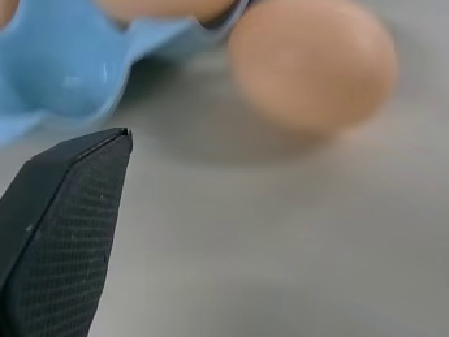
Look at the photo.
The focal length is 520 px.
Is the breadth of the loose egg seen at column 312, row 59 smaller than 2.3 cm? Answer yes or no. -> No
